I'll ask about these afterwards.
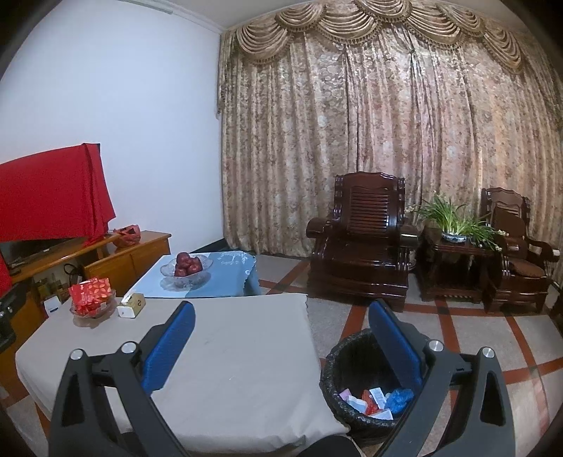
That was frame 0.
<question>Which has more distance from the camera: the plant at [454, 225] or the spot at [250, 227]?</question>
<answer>The spot at [250, 227].</answer>
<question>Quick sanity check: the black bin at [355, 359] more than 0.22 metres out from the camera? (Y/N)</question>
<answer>Y.</answer>
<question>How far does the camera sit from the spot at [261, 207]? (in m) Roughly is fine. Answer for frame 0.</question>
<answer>2.6 metres.</answer>
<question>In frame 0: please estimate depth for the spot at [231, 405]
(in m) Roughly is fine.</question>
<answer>0.4 metres.</answer>
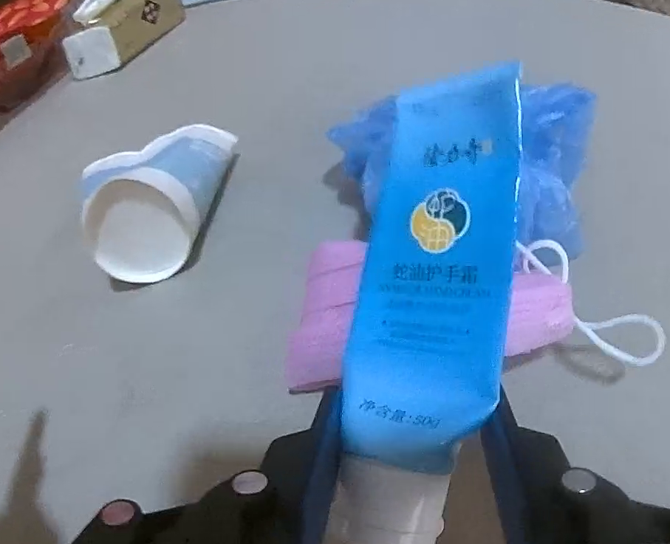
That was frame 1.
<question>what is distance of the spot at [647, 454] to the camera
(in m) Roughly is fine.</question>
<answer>0.1 metres.</answer>
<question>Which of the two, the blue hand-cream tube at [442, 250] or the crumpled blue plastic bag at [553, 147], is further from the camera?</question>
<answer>The crumpled blue plastic bag.</answer>
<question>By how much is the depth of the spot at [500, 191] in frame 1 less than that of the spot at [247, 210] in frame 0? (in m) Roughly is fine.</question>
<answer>2.6 metres.</answer>
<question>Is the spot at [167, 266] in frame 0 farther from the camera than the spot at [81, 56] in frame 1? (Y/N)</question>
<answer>Y.</answer>
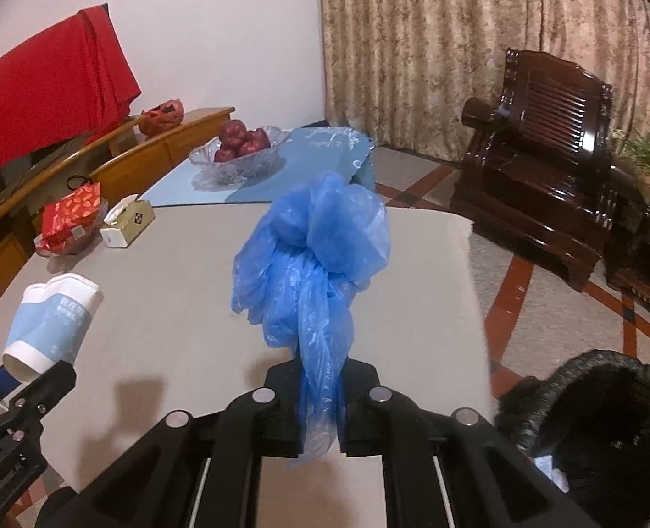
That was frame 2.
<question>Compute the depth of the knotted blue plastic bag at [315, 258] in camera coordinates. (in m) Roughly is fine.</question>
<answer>0.1 metres.</answer>
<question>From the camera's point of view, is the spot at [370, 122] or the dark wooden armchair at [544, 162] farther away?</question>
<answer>The spot at [370, 122].</answer>
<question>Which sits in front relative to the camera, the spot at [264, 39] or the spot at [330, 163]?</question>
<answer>The spot at [330, 163].</answer>
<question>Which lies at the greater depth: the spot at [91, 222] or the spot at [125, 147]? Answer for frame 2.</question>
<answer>The spot at [125, 147].</answer>
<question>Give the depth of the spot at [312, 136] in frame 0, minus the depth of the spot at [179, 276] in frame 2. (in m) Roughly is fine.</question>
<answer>1.8 metres.</answer>
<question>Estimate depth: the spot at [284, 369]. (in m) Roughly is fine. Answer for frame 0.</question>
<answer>0.5 metres.</answer>
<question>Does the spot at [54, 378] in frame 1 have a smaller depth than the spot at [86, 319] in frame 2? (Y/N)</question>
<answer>N.</answer>
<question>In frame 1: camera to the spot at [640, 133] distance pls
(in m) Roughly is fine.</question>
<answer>0.2 metres.</answer>
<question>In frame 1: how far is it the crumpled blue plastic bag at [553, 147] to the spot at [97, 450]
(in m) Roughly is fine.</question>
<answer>0.2 metres.</answer>
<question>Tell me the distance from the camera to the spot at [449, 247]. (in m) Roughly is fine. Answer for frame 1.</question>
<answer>0.1 metres.</answer>
